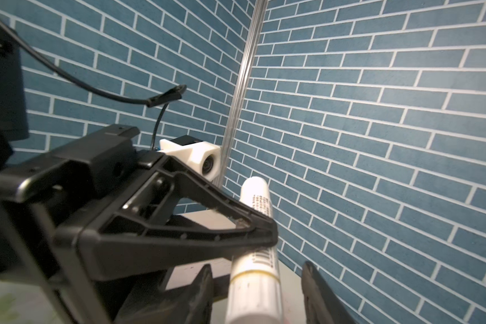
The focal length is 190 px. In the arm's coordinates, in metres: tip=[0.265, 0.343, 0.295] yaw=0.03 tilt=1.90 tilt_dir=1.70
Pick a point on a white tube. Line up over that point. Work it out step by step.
White tube: at (254, 295)
Going straight down, the gripper lands at: (252, 272)
Offset right in the image ≈ 0.001 m
Offset up in the image ≈ -0.015 m
Image right, in the arm's axes = (cos(yaw), sin(yaw)) = (cos(0.03), sin(0.03)) = (1.000, 0.030)
Image up, in the arm's axes = (-sin(yaw), cos(yaw)) = (-0.030, 1.000)
Move = offset right × image right + offset up × image up = 0.001 × (1.000, 0.030) + (-0.015) × (-0.030, 1.000) = (0.001, -0.015) m
Goal = tip + move = (0.265, 0.343) + (0.001, -0.015) = (0.266, 0.328) m
Length of the move = √(0.001² + (-0.015)²) = 0.015 m
Lined up already (within 0.02 m)? 0.015 < 0.02, so yes
